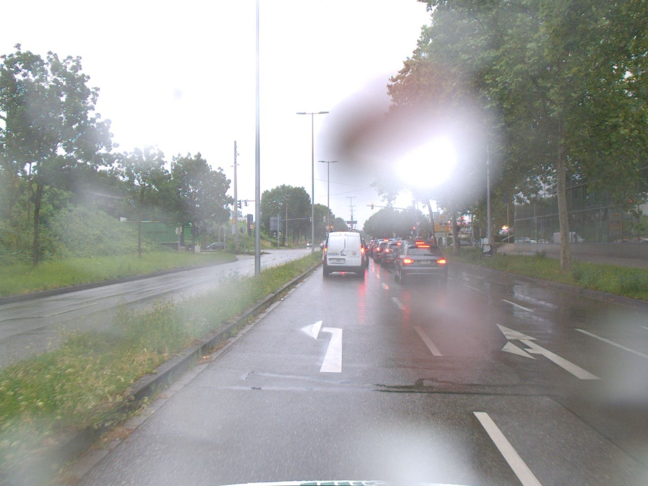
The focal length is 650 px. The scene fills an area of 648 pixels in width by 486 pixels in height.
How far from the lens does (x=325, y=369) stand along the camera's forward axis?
767 centimetres

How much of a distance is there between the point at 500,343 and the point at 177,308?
16.1 ft

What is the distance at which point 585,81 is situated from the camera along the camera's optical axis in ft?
51.2

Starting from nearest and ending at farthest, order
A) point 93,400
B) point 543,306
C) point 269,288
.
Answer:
point 93,400 → point 543,306 → point 269,288

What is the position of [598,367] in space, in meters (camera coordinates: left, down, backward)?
(-3.36, 1.45, -8.03)

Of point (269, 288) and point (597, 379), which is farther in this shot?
point (269, 288)

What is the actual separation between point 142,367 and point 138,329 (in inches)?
80.6

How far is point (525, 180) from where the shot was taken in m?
39.5

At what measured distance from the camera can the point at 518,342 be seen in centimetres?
1004

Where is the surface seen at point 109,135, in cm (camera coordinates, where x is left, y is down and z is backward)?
(979, -469, -2975)

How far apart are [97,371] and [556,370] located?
5.23 m

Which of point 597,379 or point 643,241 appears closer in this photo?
point 597,379

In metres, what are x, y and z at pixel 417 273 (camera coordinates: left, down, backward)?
(-3.26, 1.02, -22.84)

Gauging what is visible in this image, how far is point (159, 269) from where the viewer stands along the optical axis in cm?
3424

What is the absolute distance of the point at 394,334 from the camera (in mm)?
10575

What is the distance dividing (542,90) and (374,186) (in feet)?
158

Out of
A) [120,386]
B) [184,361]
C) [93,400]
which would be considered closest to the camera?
[93,400]

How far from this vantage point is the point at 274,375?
7.25 metres

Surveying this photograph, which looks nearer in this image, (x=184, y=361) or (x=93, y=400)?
(x=93, y=400)

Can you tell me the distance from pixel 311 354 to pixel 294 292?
9534mm

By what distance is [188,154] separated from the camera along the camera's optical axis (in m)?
57.8

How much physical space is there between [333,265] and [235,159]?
180 feet

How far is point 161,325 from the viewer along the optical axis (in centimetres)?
791
